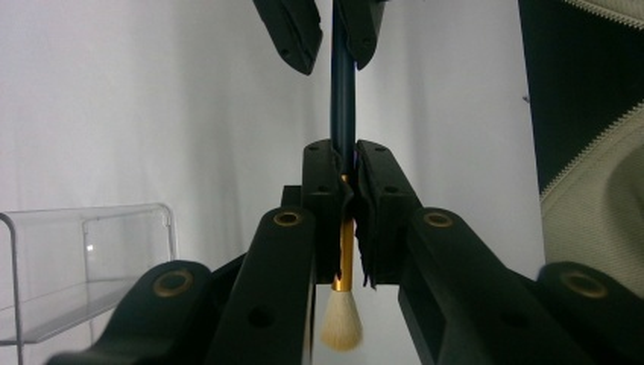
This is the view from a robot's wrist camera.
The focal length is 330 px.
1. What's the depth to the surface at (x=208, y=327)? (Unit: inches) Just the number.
2.4
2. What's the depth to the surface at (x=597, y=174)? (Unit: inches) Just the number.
7.8
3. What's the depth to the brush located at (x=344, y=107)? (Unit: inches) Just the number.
4.1
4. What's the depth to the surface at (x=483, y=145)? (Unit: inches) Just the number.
6.5
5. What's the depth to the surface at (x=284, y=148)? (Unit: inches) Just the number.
7.1
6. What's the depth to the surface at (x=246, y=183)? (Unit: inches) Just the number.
7.2
